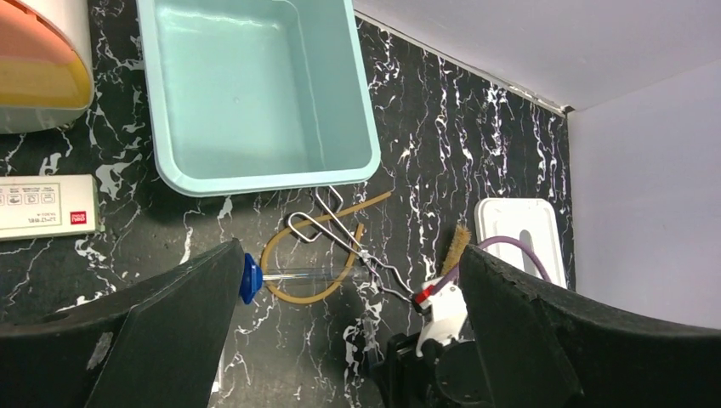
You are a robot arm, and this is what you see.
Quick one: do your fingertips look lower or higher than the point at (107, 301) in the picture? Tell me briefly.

In the picture, the fingertips appear higher than the point at (107, 301).

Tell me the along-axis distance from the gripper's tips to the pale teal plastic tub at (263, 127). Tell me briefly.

Looks like 12.2 inches.

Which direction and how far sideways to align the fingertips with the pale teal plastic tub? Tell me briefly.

Around 4.6 inches to the left.

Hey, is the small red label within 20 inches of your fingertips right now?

yes

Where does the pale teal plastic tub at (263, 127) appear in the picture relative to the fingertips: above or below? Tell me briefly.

The pale teal plastic tub at (263, 127) appears above the fingertips in the picture.

